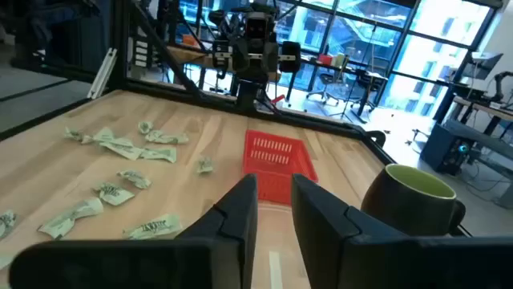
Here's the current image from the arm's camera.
the dark green cup near (410, 201) lateral side relative to the gripper: right
remaining TCP advance to the red basket near (276, 157): 37.7 cm
fingers to the dark green cup near (410, 201) forward along the gripper's pointing direction: 16.8 cm
